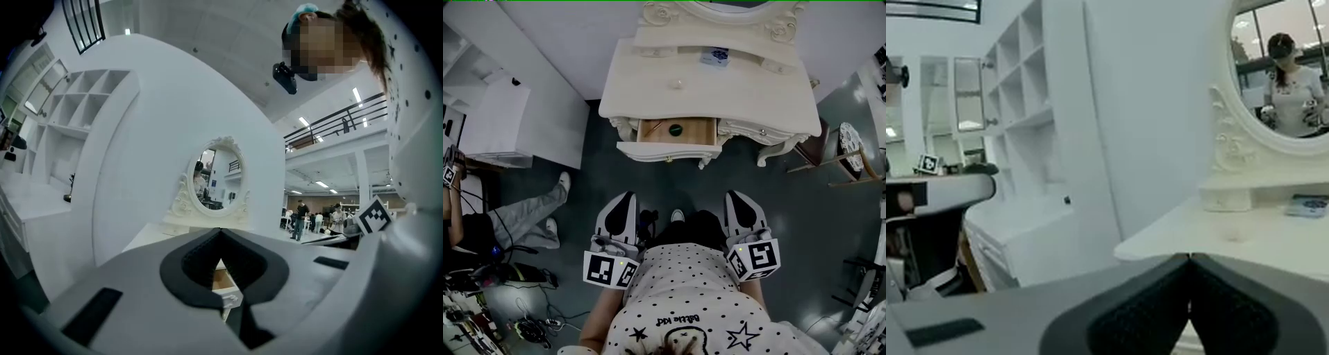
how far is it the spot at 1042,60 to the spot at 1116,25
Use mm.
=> Approximately 443 millimetres.
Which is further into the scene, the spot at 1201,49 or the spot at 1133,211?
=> The spot at 1133,211.
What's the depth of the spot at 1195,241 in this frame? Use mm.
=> Approximately 574 millimetres.
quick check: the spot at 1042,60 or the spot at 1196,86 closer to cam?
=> The spot at 1196,86.
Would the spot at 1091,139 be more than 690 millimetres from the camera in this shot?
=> Yes.
